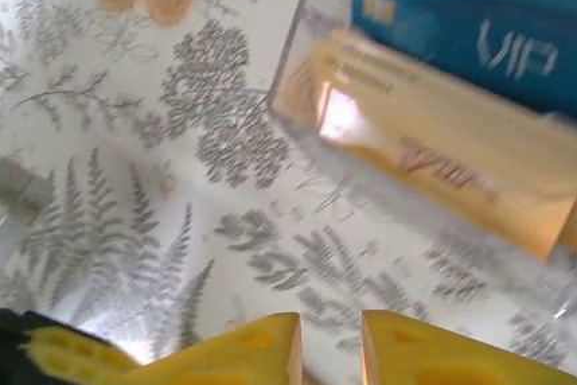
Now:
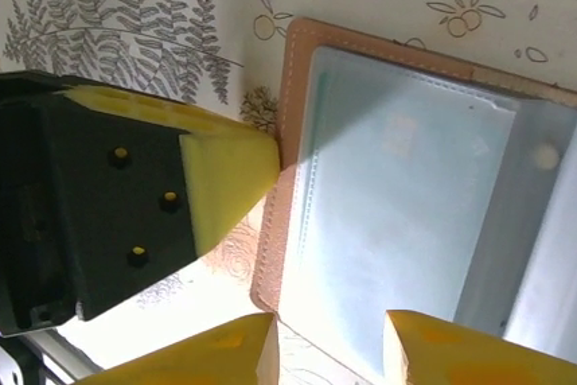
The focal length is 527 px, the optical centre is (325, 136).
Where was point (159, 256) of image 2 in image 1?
moved
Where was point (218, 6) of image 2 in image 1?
[205, 296]
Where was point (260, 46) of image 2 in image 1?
hidden
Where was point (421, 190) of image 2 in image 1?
out of view
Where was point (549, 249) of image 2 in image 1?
out of view
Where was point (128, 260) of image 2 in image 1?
moved
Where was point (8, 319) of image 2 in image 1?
moved
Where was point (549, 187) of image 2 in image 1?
out of view
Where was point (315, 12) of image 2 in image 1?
hidden
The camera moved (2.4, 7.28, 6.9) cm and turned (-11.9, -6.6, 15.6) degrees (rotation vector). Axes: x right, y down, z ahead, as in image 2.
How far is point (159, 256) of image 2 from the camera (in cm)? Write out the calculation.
Match in image 1: it moved, so can't triangulate
Depth ≈ 14.1 cm
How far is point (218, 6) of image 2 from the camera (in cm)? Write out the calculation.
Match in image 1: (205, 296)
Lens distortion: small
Corrected for the turn = (205, 296) rotated by (11.9, 6.6, -15.6) degrees = (301, 198)
Shift in y = 198 - 6 = 192 px
Pixels from centre = 198 - 136 = 62 px
Depth = (focal length * move down - pixels from centre * move ahead) / shift = (527 * 7.28 - 62 * 6.9) / 192 = (3836.56 - 427.8) / 192 = 3408.76 / 192 = 17.8 cm
